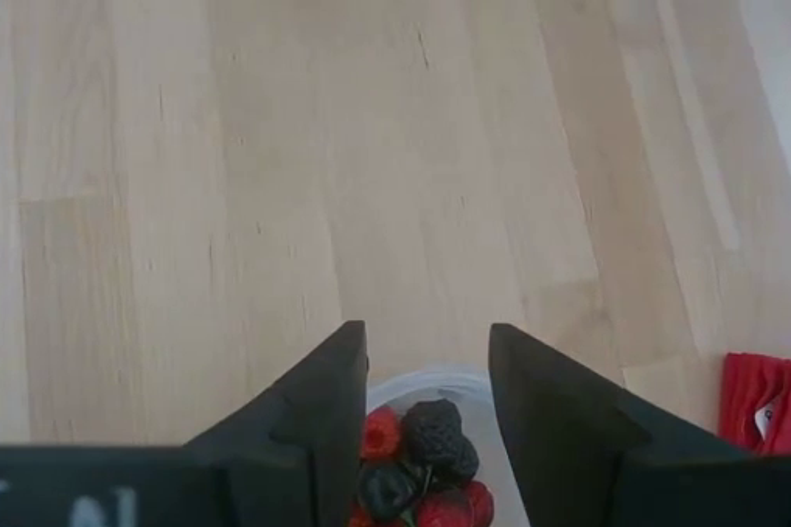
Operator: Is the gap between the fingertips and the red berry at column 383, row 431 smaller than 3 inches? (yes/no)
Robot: no
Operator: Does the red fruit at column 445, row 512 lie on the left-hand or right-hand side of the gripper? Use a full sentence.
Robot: In this image, the red fruit at column 445, row 512 sits on the gripper's right.
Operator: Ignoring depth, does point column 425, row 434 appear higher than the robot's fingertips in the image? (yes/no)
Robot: No.
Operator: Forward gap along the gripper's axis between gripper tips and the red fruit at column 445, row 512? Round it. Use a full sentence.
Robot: In the gripper's forward direction, the gap from the tips to the red fruit at column 445, row 512 measures 5 centimeters.
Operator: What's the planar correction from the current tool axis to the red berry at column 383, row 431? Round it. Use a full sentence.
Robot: It's 1 centimeter left and 8 centimeters down in the gripper's frame.
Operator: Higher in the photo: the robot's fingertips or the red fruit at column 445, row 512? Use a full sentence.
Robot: In the photo, the robot's fingertips appear higher than the red fruit at column 445, row 512.
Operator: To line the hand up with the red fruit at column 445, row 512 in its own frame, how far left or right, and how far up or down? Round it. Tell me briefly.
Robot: You'd move 1 centimeter right and 10 centimeters down.
